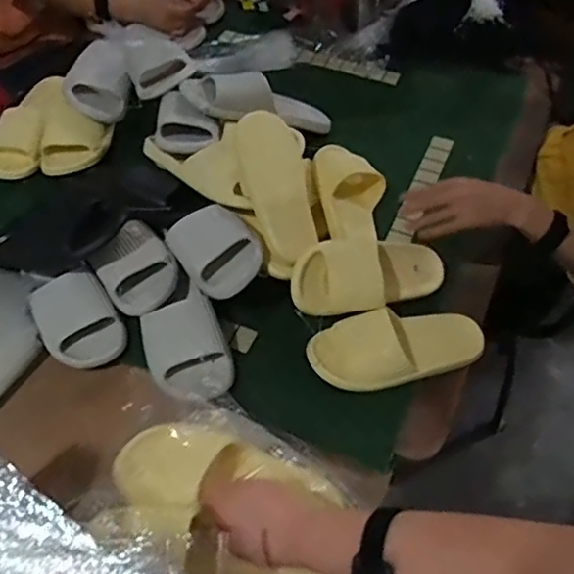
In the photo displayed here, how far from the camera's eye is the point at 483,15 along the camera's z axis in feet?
4.217

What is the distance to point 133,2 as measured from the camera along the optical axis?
50.93 inches

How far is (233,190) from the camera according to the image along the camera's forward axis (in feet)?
2.982

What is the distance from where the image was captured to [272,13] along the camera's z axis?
1.445 meters

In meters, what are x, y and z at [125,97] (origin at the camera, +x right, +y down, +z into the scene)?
(-0.306, -0.360, 1.126)

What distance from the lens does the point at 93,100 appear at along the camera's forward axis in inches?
43.48

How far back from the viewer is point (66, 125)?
3.601ft

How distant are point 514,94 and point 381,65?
0.293 m

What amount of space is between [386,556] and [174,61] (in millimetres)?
903

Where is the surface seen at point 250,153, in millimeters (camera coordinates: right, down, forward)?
(-53, -195, 862)

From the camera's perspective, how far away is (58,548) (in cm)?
47.5

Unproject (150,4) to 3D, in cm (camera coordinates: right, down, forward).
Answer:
(-30.0, -62.1, 130.0)

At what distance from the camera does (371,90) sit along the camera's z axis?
51.15 inches

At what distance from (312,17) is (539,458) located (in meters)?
1.254

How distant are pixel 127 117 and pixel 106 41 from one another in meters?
0.343

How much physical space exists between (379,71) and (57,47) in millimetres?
807

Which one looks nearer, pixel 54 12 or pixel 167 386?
pixel 167 386

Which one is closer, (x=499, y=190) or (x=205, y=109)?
(x=499, y=190)

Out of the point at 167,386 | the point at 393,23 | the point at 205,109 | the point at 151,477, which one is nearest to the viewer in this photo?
the point at 151,477

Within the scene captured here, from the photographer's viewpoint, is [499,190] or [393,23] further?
[393,23]

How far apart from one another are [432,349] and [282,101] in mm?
571

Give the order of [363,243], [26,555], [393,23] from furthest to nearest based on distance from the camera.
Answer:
1. [393,23]
2. [363,243]
3. [26,555]

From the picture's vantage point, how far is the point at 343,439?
81.1cm
